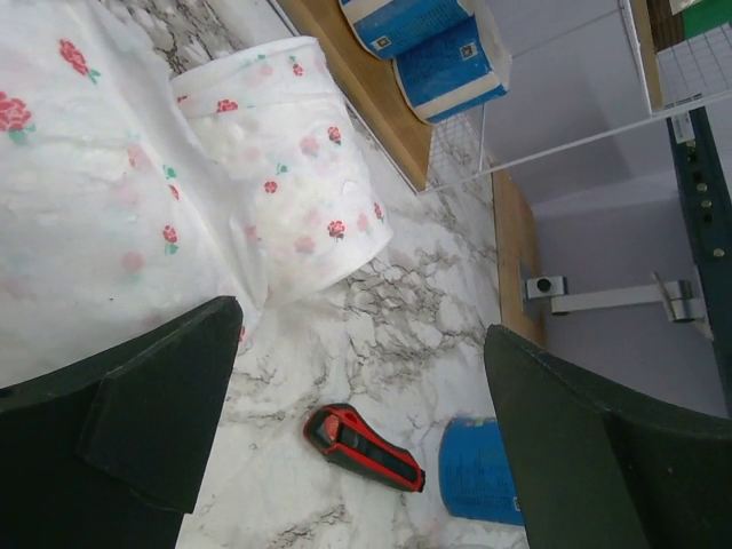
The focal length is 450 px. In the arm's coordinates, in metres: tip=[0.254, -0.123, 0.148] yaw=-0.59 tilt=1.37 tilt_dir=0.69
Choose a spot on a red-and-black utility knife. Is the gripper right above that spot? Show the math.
Red-and-black utility knife: pixel (336, 429)
Where the gripper would land: (129, 371)
Gap right in the picture ≈ 0.146 m
Gap up in the picture ≈ -0.025 m
Picture right, in the arm's axes = (cos(yaw), sin(yaw)) = (cos(-0.59), sin(-0.59)) = (0.831, -0.556)
Picture up, in the arm's axes = (-sin(yaw), cos(yaw)) = (0.556, 0.831)
Move = gap right × picture right + gap up × picture up = 0.146 × (0.831, -0.556) + (-0.025) × (0.556, 0.831) = (0.107, -0.102) m
New position = tip + move = (0.254, -0.123) + (0.107, -0.102) = (0.361, -0.225) m
Distance to move = √(0.107² + (-0.102)²) = 0.148 m
Lined up (within 0.02 m)? 0.148 ≥ 0.02, so no
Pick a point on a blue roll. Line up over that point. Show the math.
Blue roll: pixel (476, 480)
Where the gripper would land: (129, 371)
Gap right in the picture ≈ 0.339 m
Gap up in the picture ≈ -0.071 m
Picture right, in the arm's axes = (cos(yaw), sin(yaw)) = (cos(-0.59), sin(-0.59)) = (0.831, -0.556)
Picture up, in the arm's axes = (-sin(yaw), cos(yaw)) = (0.556, 0.831)
Move = gap right × picture right + gap up × picture up = 0.339 × (0.831, -0.556) + (-0.071) × (0.556, 0.831) = (0.242, -0.247) m
New position = tip + move = (0.254, -0.123) + (0.242, -0.247) = (0.496, -0.370) m
Distance to move = √(0.242² + (-0.247)²) = 0.346 m
Already lined up (within 0.02 m)? 0.346 ≥ 0.02, so no
